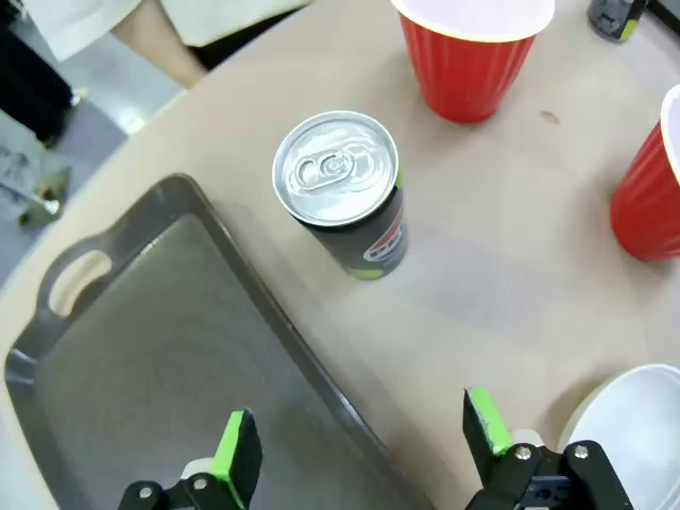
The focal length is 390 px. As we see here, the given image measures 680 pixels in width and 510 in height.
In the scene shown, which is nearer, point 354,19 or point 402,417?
point 402,417

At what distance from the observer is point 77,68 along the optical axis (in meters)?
1.710

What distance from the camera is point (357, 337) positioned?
0.793 feet

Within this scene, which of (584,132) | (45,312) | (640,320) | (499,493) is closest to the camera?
(499,493)

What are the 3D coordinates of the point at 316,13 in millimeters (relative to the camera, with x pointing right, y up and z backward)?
(-22, 233, -310)

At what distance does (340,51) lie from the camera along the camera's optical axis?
0.962 ft

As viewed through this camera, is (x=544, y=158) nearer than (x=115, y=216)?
Yes

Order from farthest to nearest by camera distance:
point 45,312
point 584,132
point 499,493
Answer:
point 45,312 > point 584,132 > point 499,493

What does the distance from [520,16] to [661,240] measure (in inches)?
5.96

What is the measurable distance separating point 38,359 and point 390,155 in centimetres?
36.9

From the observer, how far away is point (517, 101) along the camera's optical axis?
256 millimetres

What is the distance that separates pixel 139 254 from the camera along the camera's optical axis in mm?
284

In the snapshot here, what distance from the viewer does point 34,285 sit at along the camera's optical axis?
305mm

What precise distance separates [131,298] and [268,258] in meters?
0.122

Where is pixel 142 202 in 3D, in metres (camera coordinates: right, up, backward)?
(-0.150, 0.045, -0.266)

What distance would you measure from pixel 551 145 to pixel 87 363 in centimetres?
41.1

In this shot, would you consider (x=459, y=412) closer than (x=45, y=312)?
Yes

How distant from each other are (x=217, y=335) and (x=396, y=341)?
12.3cm

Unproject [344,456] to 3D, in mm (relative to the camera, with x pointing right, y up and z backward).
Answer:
(3, -125, -226)

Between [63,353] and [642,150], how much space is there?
470 millimetres

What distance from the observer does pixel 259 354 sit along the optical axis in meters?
0.249

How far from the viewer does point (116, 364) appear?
0.268 m

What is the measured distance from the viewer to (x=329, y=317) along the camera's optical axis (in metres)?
0.247
